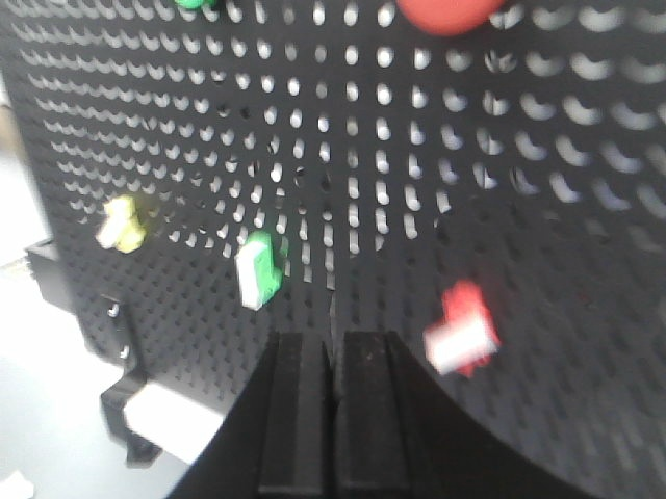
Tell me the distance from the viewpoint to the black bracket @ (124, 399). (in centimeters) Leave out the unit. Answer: 45.1
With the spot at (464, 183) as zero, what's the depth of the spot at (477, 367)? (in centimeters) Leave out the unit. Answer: 3.8
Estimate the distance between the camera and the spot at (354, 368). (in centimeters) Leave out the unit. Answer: 9.7
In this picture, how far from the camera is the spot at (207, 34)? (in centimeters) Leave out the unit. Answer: 26.5
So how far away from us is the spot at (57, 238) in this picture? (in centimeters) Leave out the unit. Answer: 44.6
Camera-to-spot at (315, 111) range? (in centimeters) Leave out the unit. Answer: 25.1
